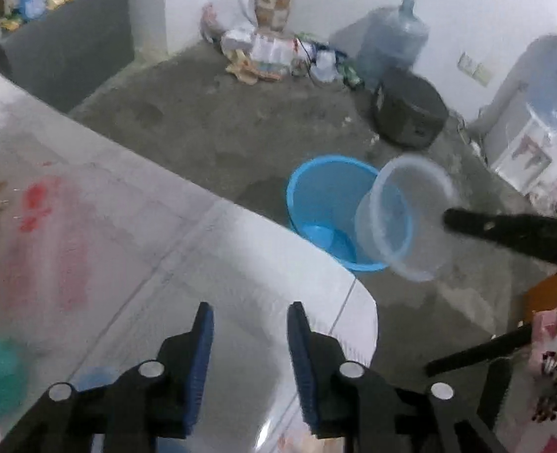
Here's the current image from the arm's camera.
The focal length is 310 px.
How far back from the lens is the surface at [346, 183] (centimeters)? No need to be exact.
66cm.
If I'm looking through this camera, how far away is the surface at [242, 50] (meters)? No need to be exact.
1.11m.
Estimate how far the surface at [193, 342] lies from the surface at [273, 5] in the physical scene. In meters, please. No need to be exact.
1.57m.
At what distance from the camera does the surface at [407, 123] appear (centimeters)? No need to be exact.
95cm.
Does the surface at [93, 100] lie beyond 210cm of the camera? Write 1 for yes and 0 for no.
0
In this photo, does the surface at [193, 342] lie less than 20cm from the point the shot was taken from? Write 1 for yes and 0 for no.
1
